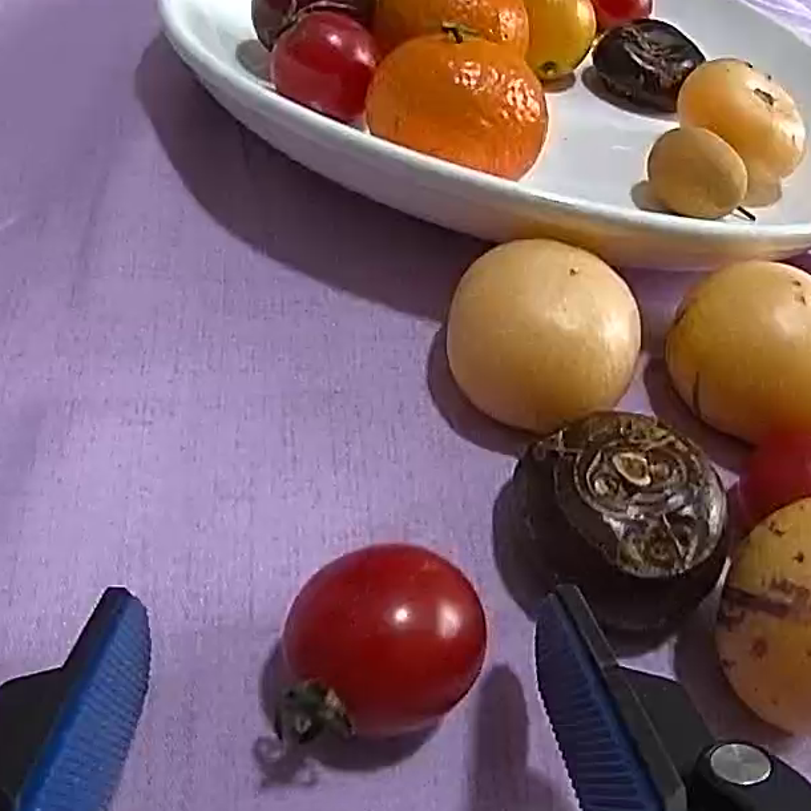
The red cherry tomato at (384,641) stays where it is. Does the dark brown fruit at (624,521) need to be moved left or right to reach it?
left
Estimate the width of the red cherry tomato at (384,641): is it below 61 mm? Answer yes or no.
Yes.
